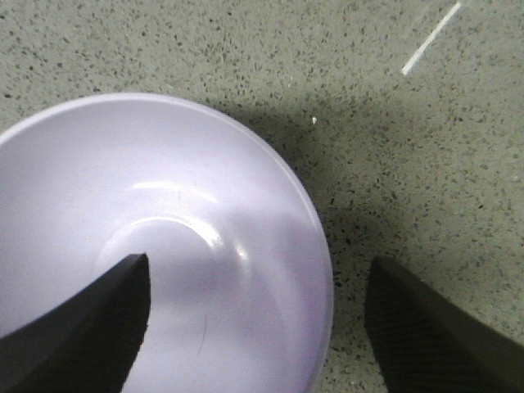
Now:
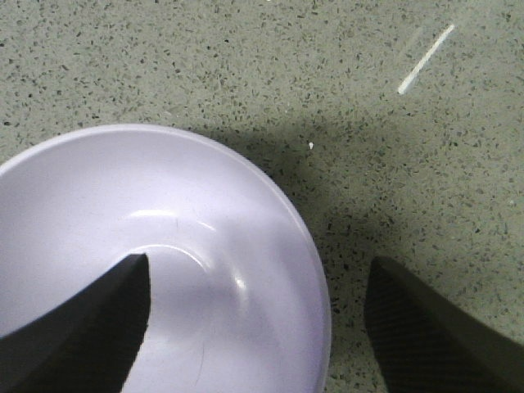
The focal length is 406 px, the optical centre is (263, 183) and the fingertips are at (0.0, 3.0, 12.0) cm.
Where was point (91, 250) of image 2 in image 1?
[93, 222]
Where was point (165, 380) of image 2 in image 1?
[168, 349]
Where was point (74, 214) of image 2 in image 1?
[74, 186]
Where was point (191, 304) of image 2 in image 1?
[193, 276]
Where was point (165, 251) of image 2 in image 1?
[168, 224]
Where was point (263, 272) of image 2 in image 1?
[266, 245]
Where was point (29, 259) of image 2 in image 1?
[29, 232]
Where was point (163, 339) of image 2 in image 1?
[166, 310]
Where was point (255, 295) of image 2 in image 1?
[258, 268]
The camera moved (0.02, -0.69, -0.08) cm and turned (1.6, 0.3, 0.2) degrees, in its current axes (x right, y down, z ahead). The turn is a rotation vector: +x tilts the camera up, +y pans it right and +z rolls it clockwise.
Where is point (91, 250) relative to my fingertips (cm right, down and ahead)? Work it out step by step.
Same point in image 1: (93, 222)
Lens distortion: small
Corrected for the turn = (93, 222) rotated by (-1.6, -0.3, -0.2) degrees = (90, 234)
Parallax in y = 234 - 250 = -16 px
Pixels from centre = 234 - 183 = 51 px
Depth = (focal length * move down - pixels from centre * move ahead) / parallax = (406 * (-0.69) - 51 * (-0.08)) / (-16) = (-280.14 - (-4.08)) / (-16) = -276.06 / (-16) = 17.3 cm
Right of the camera = (x - centre x) * depth / focal length = (91 - 263) * 17.3 / 406 = -7.3 cm
Down from the camera = (y - centre y) * depth / focal length = (250 - 183) * 17.3 / 406 = 2.9 cm
Offset = (right, down, depth) - fingertips = (-7.3, 2.9, 17.3) - (0.0, 3.0, 12.0) = (-7.3, -0.1, 5.3) cm
Would closing now pinch that exact spot? no
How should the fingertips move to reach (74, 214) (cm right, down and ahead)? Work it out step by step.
Same point in image 1: (74, 186)
Lens distortion: small
Corrected for the turn = (74, 186) rotated by (-1.6, -0.3, -0.2) degrees = (71, 198)
Parallax in y = 198 - 214 = -16 px
Pixels from centre = 198 - 183 = 15 px
Depth = (focal length * move down - pixels from centre * move ahead) / parallax = (406 * (-0.69) - 15 * (-0.08)) / (-16) = (-280.14 - (-1.2)) / (-16) = -278.94 / (-16) = 17.4 cm
Right of the camera = (x - centre x) * depth / focal length = (74 - 263) * 17.4 / 406 = -8.1 cm
Down from the camera = (y - centre y) * depth / focal length = (214 - 183) * 17.4 / 406 = 1.3 cm
Offset = (right, down, depth) - fingertips = (-8.1, 1.3, 17.4) - (0.0, 3.0, 12.0) = (-8.1, -1.7, 5.4) cm
Would closing now pinch that exact spot? no
